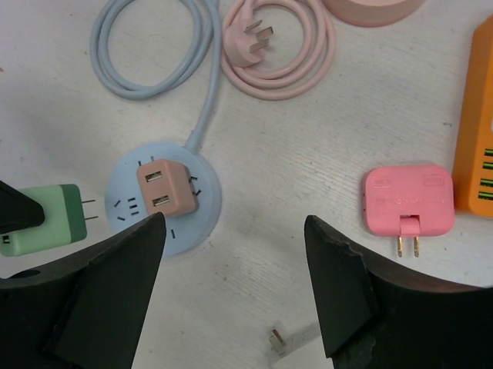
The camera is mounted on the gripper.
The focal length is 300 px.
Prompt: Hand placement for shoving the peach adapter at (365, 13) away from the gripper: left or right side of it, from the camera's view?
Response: left

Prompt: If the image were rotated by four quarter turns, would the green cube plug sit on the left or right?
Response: left

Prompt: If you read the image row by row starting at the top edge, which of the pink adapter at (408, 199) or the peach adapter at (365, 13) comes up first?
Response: the peach adapter

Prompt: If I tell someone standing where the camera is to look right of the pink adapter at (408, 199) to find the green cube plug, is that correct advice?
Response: no

